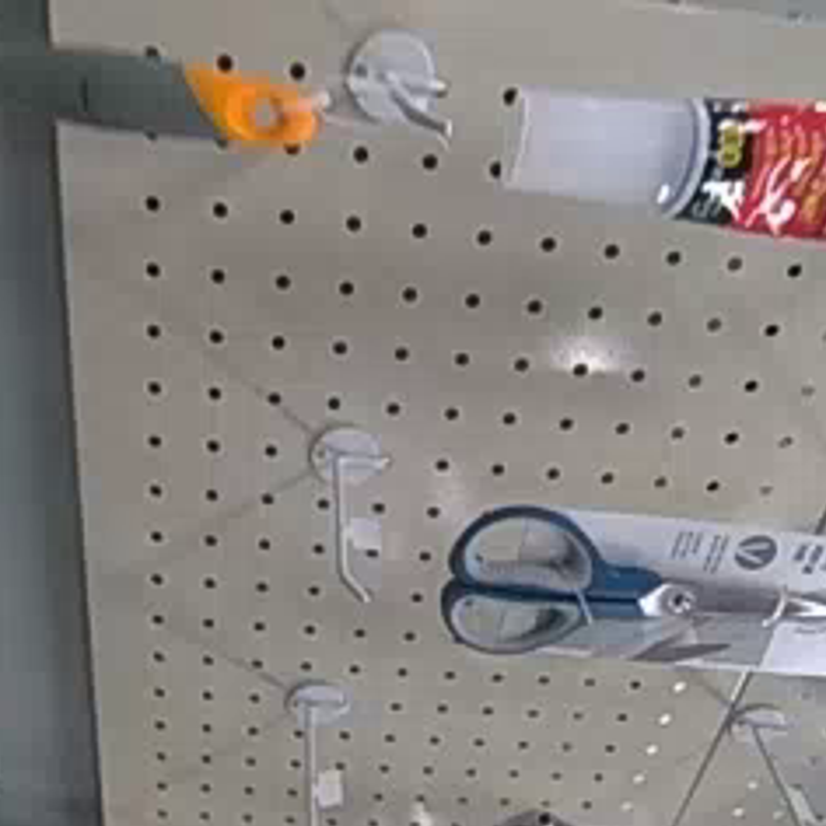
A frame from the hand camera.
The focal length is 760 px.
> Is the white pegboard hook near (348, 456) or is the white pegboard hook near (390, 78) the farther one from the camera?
white pegboard hook near (348, 456)
